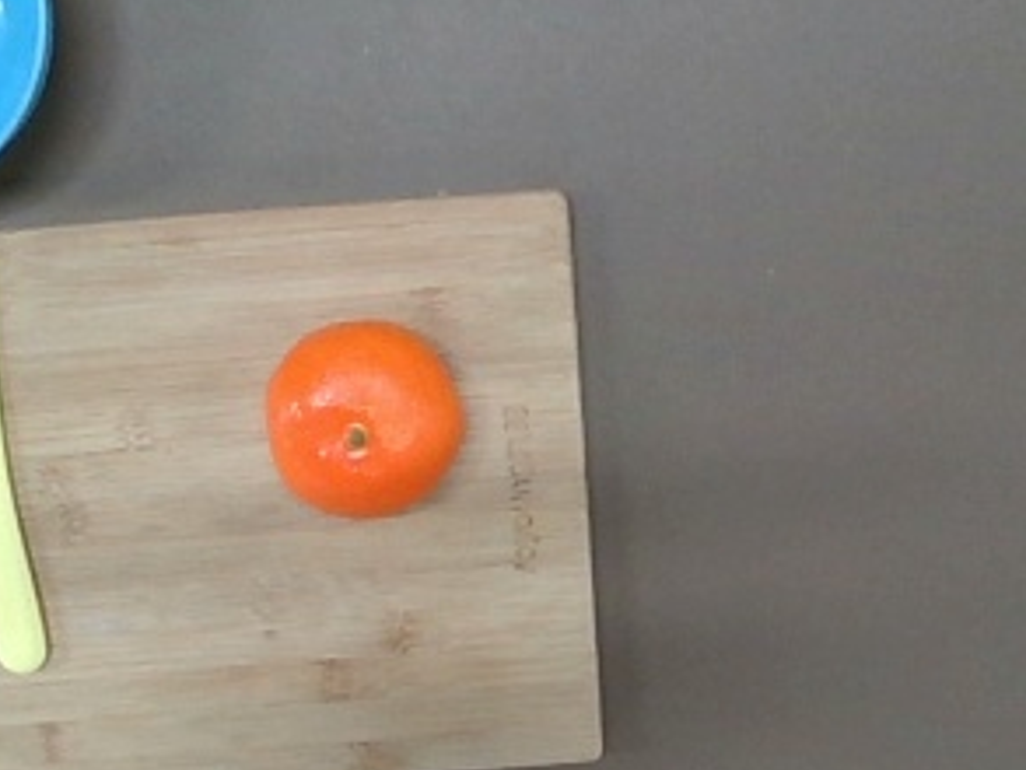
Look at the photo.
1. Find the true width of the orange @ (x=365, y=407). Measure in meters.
0.072m
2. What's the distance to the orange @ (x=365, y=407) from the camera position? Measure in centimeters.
49.3cm
